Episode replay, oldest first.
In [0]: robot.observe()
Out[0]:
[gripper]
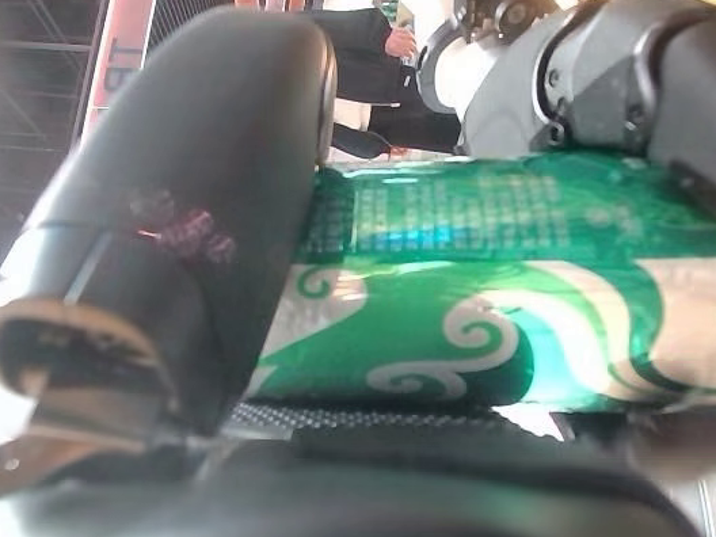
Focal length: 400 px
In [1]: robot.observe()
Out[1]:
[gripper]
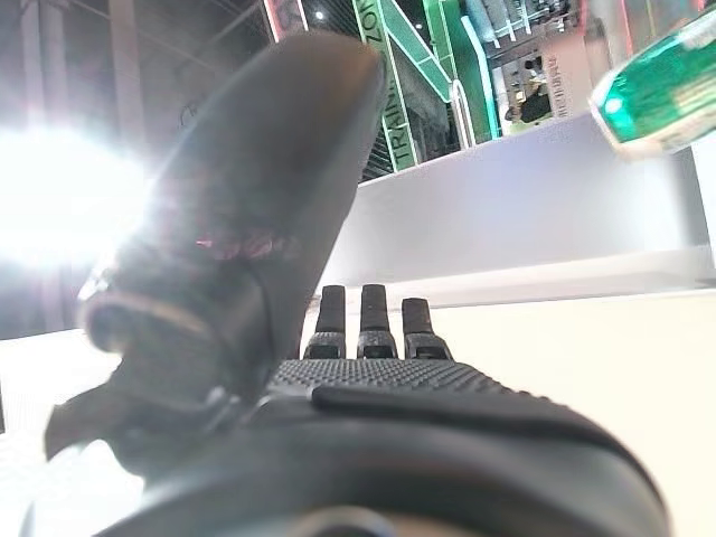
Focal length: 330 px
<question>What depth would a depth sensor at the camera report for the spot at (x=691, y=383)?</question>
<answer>It's 17.0 centimetres away.</answer>
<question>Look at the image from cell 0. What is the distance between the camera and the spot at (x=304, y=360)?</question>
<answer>Estimated at 6.8 centimetres.</answer>
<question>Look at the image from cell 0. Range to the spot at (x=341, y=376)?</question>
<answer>I'd say 6.9 centimetres.</answer>
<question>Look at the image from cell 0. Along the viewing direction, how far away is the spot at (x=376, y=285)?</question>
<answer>6.8 centimetres from the camera.</answer>
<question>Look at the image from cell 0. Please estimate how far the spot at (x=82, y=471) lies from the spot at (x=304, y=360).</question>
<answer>About 3.4 centimetres, straight-line.</answer>
